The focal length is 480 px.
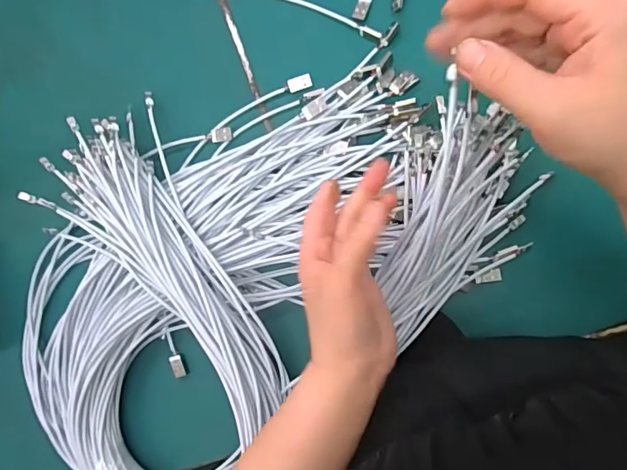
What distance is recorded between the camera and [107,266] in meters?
0.447

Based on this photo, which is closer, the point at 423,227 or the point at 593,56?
the point at 593,56

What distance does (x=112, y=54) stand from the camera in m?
0.585

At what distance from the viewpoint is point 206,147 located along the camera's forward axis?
1.537 ft

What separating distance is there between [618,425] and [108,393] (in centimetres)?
41.2

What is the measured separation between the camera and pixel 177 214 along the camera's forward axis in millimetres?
425

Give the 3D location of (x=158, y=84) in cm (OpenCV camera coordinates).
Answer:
(-19.6, -18.9, 62.5)

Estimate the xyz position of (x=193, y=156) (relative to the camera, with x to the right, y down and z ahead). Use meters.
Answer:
(-0.116, -0.074, 0.471)

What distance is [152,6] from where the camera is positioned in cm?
59.0

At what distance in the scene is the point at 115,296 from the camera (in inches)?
17.43

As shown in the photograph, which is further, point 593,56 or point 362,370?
point 362,370

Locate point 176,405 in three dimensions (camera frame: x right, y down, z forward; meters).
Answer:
(-0.134, 0.168, 0.462)

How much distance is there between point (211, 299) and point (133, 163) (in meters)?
0.142

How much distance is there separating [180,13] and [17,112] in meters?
0.221

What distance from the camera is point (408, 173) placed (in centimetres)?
39.8

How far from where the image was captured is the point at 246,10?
47.4 centimetres

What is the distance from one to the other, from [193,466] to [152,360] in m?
0.111

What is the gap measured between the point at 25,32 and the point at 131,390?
39.2 cm

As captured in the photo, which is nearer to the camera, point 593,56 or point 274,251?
point 593,56

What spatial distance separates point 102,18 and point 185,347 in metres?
0.387

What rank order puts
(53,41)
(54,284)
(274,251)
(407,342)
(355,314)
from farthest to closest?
(53,41) → (54,284) → (274,251) → (407,342) → (355,314)

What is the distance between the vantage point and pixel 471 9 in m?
0.229

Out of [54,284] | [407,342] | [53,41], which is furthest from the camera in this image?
[53,41]
